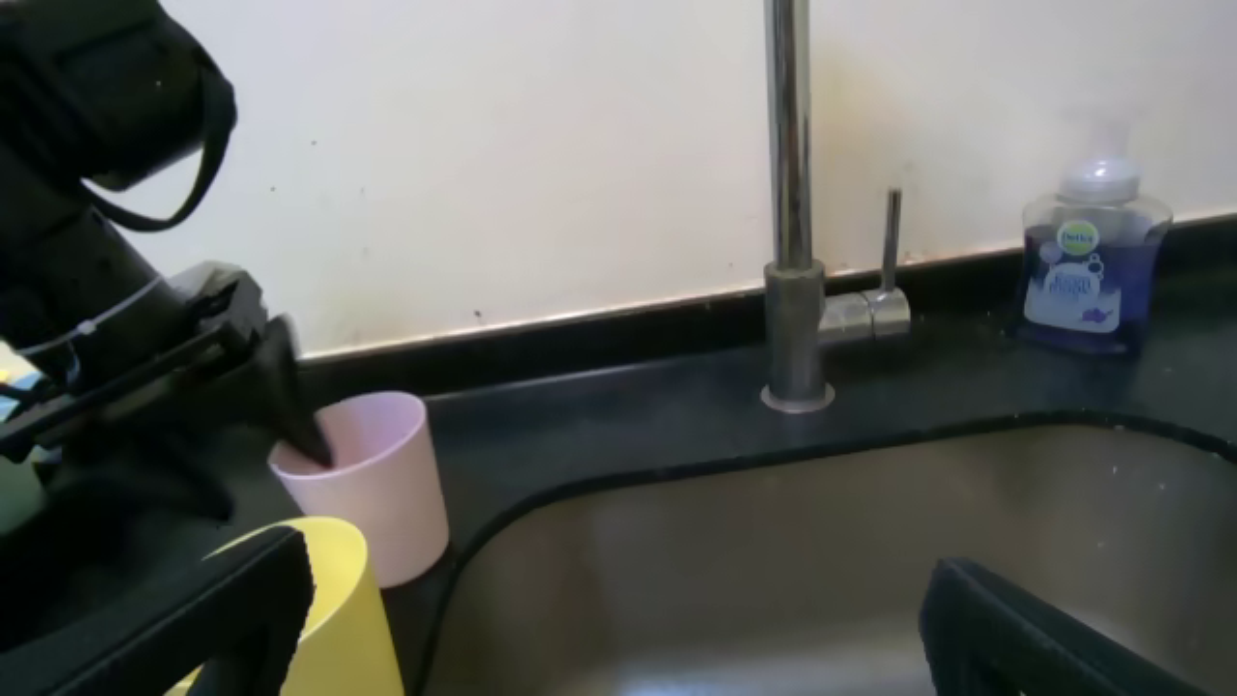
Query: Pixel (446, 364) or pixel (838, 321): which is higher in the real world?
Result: Pixel (838, 321) is higher.
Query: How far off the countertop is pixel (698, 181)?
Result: Its height is 13.6cm.
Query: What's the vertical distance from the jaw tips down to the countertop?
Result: The tips are 17.3cm up.
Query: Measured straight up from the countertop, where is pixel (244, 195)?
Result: Its height is 17.4cm.
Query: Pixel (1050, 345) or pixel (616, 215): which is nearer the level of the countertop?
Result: It's pixel (1050, 345).
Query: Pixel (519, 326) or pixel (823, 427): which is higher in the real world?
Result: It's pixel (519, 326).
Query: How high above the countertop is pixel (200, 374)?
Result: Its height is 14.4cm.
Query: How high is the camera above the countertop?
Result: The camera is at 24.8cm.
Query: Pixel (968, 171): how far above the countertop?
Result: Its height is 11.1cm.
